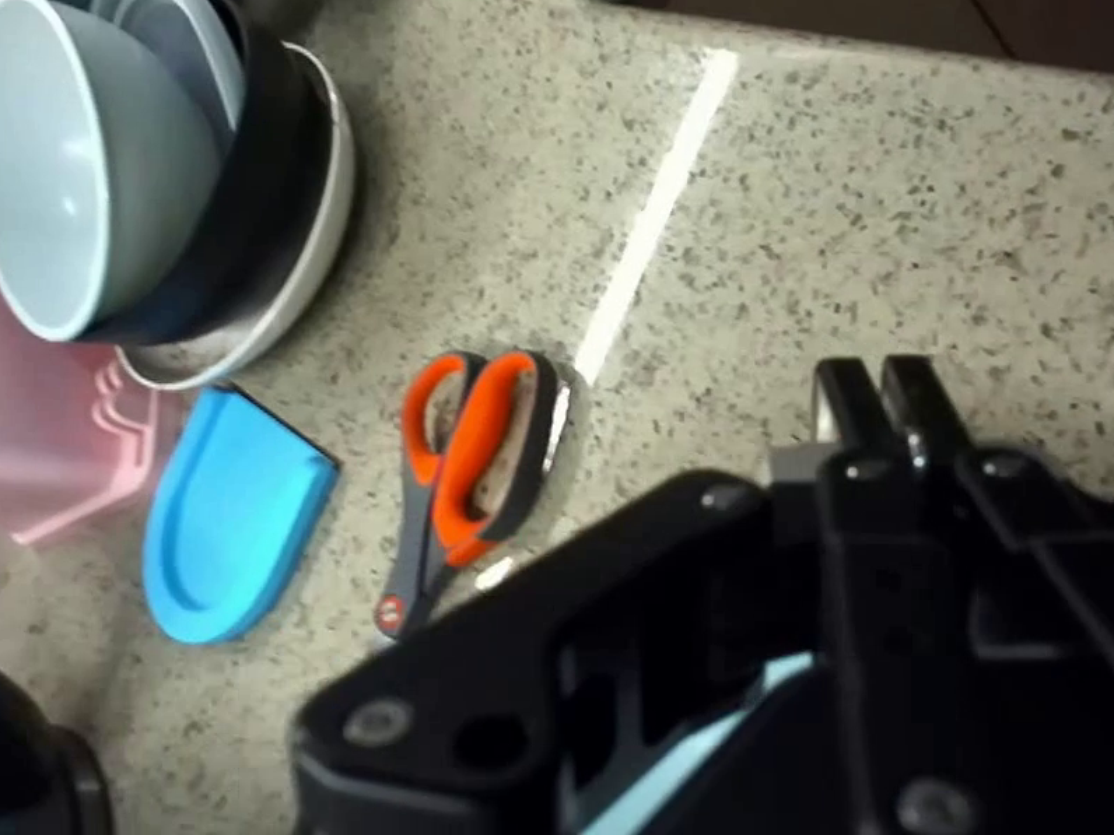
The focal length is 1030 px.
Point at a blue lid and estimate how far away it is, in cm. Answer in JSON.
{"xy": [248, 476], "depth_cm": 46.3}
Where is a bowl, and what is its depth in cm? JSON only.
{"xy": [118, 182], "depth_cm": 39.7}
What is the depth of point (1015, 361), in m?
0.285
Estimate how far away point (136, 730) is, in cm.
46.5
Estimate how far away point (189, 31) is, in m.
0.444
